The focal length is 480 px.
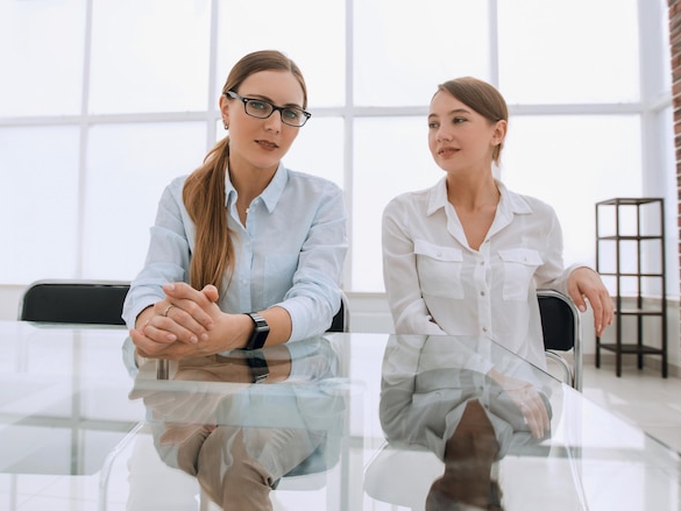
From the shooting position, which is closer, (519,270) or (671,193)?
(519,270)

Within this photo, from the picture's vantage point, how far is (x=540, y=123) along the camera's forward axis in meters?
4.59

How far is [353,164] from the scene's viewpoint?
4.70m

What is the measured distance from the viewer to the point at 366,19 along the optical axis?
4.70 m

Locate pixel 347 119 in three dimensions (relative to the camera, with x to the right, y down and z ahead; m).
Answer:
(0.07, -1.34, 4.67)

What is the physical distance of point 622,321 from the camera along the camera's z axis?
14.5 feet

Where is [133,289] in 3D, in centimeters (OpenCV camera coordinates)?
(-50, 8, 115)

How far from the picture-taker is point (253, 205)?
1.35 metres

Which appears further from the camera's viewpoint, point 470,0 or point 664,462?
point 470,0

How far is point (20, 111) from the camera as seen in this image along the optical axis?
5.15 m

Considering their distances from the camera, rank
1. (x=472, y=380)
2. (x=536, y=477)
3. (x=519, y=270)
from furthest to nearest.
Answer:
(x=519, y=270), (x=472, y=380), (x=536, y=477)

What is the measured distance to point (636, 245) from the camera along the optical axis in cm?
442

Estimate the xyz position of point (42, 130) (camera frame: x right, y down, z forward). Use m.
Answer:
(-3.19, -1.33, 5.12)

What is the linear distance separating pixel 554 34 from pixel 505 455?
511 centimetres

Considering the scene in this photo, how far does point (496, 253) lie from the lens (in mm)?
1551

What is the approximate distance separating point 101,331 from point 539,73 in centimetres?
463

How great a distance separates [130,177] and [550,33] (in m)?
4.41

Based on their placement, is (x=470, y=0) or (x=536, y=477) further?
(x=470, y=0)

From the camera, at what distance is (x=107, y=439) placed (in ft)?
1.37

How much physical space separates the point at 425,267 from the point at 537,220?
441 mm

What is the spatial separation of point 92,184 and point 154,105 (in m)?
1.05

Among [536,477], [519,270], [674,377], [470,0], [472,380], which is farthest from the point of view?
[470,0]

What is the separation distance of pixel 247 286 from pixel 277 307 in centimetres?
28
